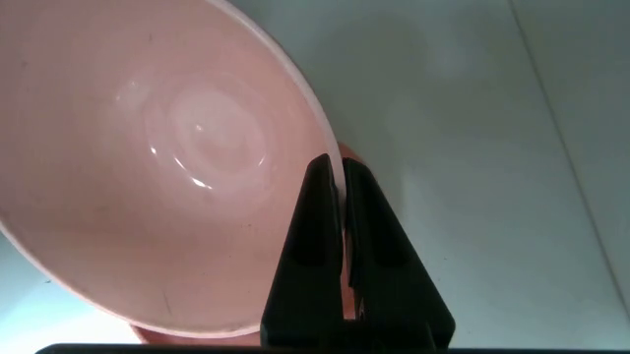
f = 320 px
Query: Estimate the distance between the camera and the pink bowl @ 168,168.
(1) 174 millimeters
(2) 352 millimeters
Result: 1
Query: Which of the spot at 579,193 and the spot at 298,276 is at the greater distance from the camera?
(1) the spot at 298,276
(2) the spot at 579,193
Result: 2
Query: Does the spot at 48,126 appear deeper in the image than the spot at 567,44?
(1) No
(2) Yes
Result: 1
